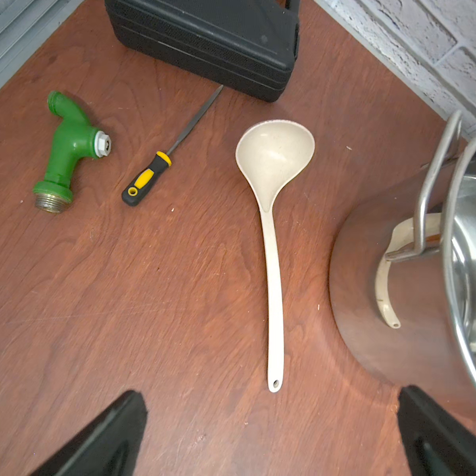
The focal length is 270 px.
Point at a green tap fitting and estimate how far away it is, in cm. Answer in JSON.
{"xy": [79, 141], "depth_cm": 24.7}
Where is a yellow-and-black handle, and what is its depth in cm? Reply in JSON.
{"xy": [137, 189], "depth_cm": 26.6}
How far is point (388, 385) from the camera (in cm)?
34.4
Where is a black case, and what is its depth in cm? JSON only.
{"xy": [230, 40], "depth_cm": 26.6}
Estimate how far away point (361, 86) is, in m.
0.404
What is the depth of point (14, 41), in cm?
26.6
